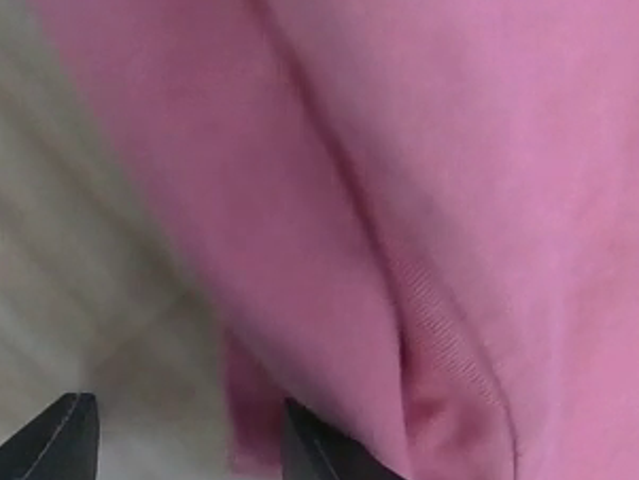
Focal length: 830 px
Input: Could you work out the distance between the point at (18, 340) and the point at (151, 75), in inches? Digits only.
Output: 2.0
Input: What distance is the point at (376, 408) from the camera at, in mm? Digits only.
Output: 156
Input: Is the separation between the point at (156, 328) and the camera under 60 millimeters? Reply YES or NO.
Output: NO.
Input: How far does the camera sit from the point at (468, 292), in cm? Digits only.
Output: 15.4
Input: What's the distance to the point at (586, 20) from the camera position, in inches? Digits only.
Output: 6.1
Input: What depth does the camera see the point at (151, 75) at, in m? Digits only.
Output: 0.134
